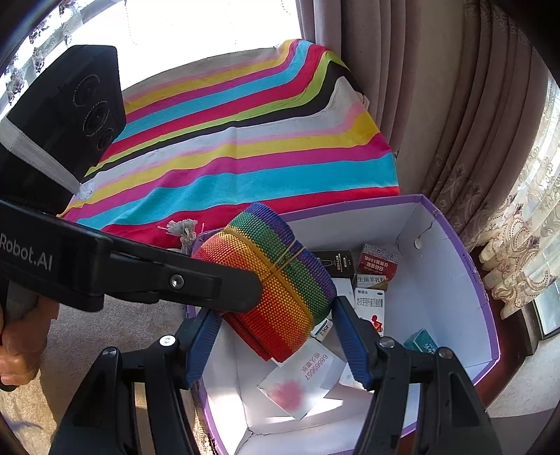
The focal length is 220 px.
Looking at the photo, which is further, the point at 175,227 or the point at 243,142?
the point at 243,142

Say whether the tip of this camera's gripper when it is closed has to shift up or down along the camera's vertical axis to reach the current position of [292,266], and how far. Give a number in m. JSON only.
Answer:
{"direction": "up", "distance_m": 0.025}

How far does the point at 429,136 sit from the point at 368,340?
87.0cm

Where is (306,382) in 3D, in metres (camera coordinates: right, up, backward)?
(0.034, -0.154, -0.200)

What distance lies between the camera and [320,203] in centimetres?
25.2

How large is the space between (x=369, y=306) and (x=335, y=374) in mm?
93

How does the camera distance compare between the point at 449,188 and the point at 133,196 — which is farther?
the point at 449,188

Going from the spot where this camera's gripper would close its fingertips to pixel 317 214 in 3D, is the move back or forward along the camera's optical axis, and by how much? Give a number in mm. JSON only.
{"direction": "forward", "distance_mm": 112}

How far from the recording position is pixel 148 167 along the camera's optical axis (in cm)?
34.8

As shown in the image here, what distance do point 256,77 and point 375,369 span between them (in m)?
0.65

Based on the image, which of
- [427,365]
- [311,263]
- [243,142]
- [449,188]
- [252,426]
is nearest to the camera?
[427,365]

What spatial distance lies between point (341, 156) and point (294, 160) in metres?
0.07

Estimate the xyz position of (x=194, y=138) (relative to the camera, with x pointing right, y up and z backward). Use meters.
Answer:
(-0.172, 0.218, -0.392)

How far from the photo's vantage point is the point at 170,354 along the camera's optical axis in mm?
62

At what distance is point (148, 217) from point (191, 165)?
0.382 ft

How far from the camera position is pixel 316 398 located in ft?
0.62

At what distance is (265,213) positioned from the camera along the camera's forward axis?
0.367 feet

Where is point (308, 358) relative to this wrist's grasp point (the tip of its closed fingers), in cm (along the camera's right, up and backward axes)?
(3.6, -9.4, -8.5)

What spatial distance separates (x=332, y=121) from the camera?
1.174 feet

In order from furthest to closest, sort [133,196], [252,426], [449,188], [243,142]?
1. [449,188]
2. [243,142]
3. [133,196]
4. [252,426]

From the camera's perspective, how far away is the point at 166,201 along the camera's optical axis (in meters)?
0.28

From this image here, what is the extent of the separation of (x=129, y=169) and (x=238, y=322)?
43.5 cm

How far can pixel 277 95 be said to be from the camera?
1.422 ft

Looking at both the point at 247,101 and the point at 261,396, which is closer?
the point at 261,396

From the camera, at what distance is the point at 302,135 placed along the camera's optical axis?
1.148ft

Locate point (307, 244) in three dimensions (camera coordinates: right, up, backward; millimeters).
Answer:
(41, -3, -282)

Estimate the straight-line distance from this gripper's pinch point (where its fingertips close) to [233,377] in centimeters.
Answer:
16.5
